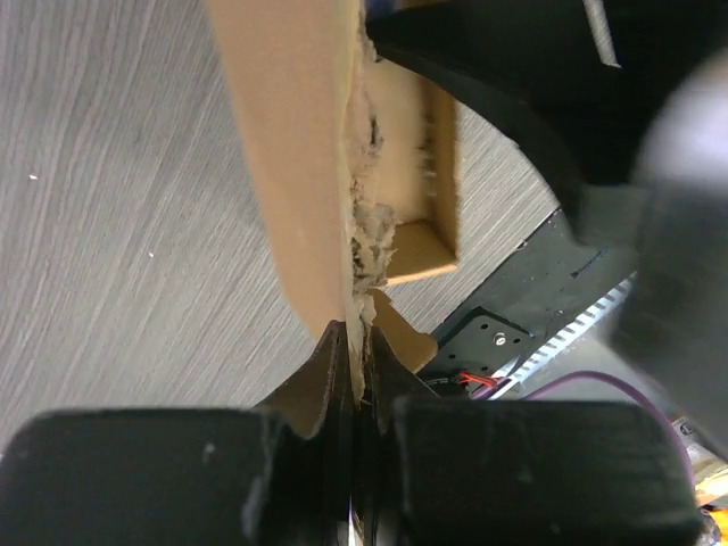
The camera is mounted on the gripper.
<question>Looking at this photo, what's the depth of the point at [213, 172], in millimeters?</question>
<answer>251</answer>
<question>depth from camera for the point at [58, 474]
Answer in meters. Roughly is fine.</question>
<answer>0.03</answer>
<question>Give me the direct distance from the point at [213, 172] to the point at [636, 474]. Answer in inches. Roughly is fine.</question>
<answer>10</answer>
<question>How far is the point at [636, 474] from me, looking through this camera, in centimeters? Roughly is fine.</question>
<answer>3</answer>
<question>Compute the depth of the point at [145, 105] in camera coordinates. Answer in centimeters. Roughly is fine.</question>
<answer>22</answer>
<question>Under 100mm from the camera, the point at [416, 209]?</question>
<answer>No</answer>
